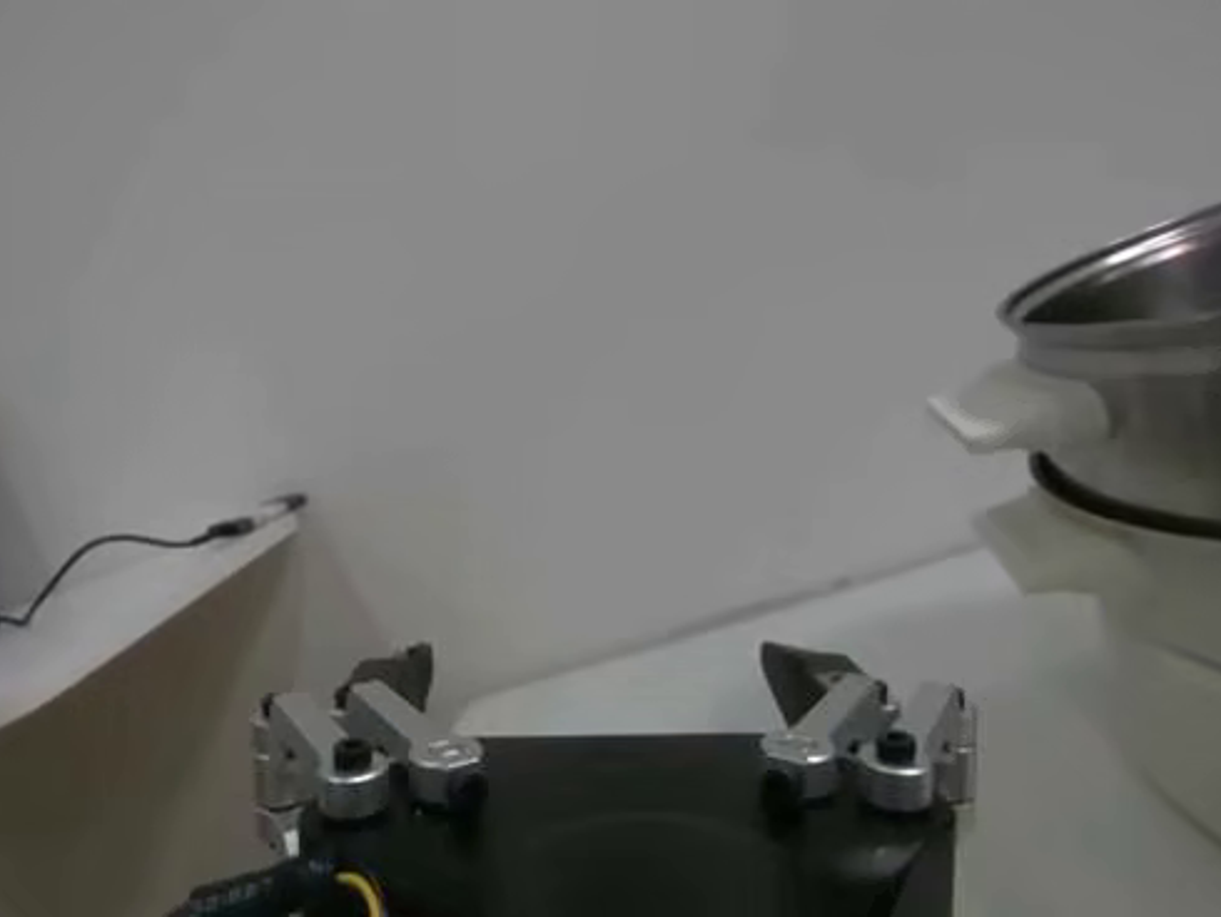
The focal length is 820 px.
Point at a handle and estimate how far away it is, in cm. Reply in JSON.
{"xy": [1032, 412], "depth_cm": 29.7}
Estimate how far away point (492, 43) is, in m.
0.62
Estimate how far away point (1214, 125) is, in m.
0.56
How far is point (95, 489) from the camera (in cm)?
74.8
